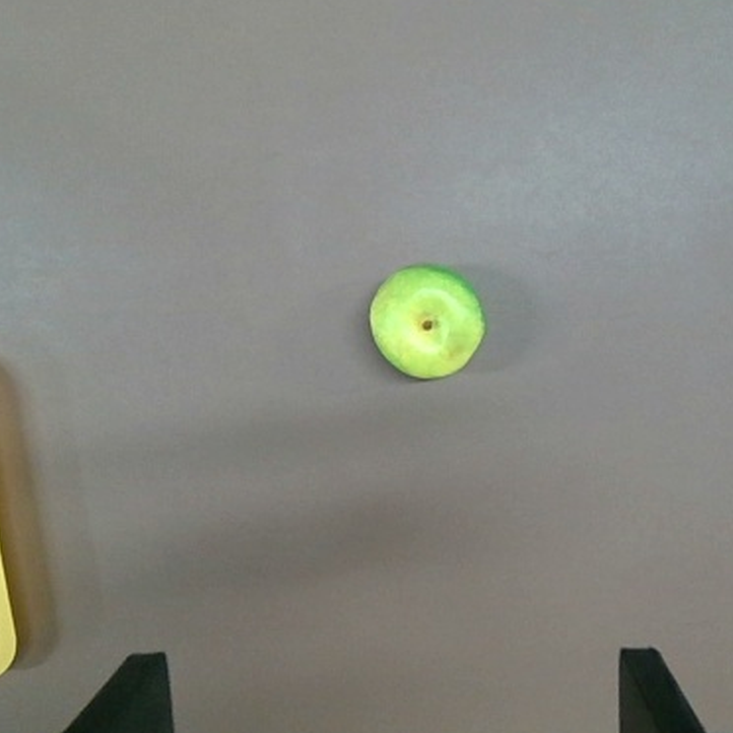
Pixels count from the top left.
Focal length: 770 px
Question: State the lateral offset of the apple at (428, 322) with respect to the gripper tips.
Answer: 0.2 cm right

Question: Quick check: fingertips to the apple at (428, 322), along the approach axis, how far?
Answer: approximately 37.4 cm

Question: gripper cam: up or down to line up with the apple at (428, 322)?
Answer: up

